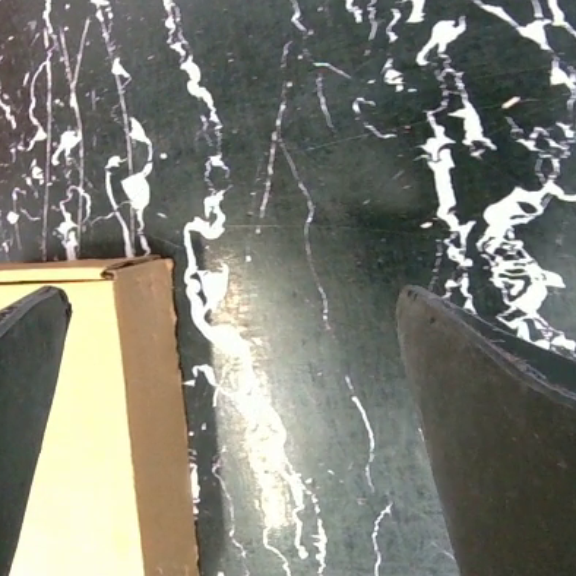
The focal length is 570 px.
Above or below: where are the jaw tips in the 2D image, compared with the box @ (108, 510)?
In the 2D image, the jaw tips are above the box @ (108, 510).
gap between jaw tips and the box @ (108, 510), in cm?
Distance from the fingertips to the box @ (108, 510): 15.2 centimetres.
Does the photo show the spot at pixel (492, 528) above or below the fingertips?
In the photo, the spot at pixel (492, 528) is below the fingertips.
